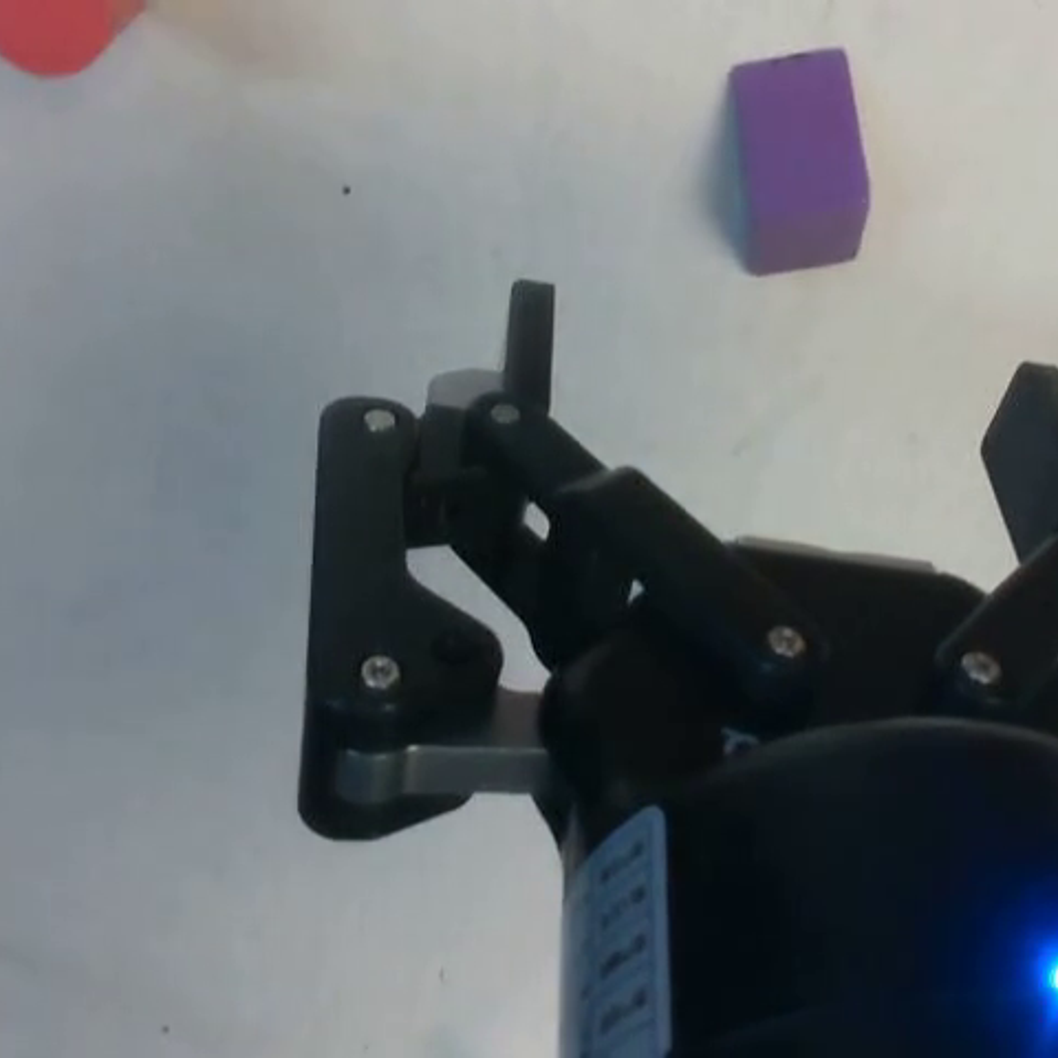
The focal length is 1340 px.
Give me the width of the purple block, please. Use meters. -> 0.030 m.
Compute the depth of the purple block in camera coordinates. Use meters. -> 0.328 m.
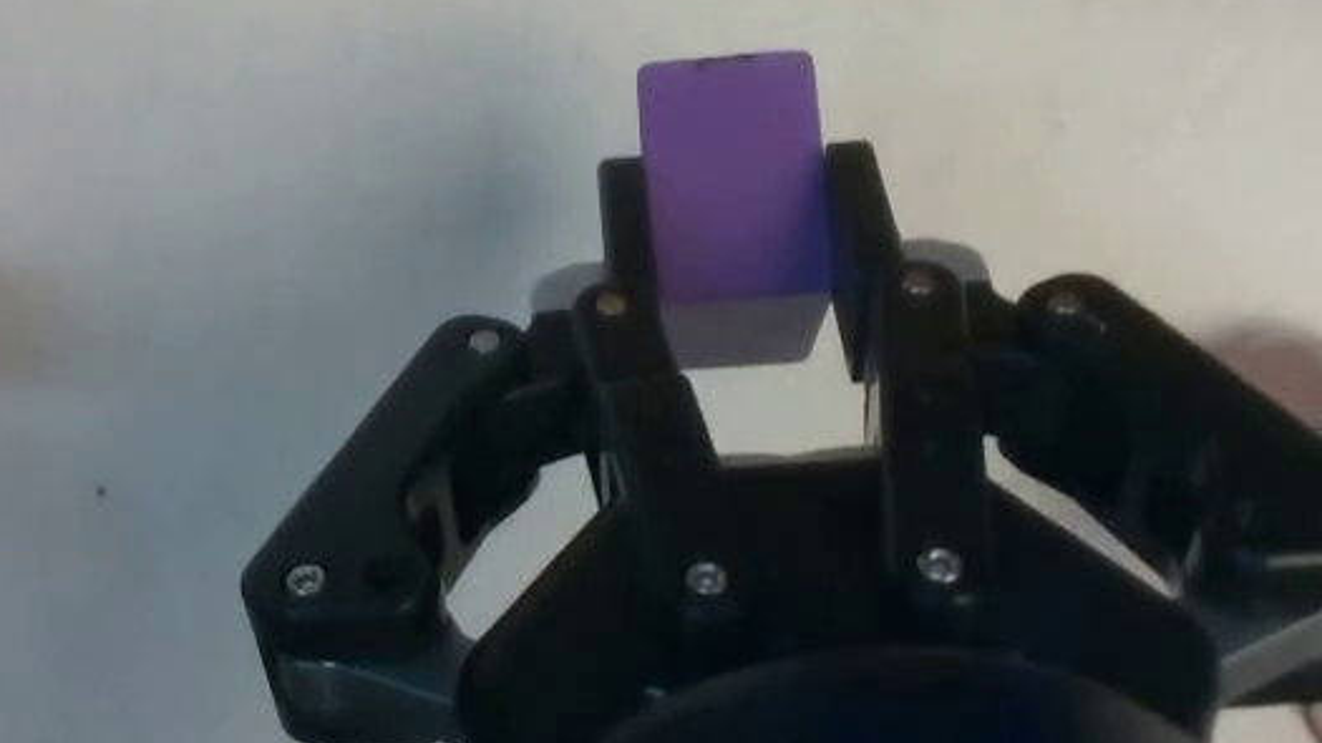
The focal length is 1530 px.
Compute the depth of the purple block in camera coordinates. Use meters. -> 0.209 m.
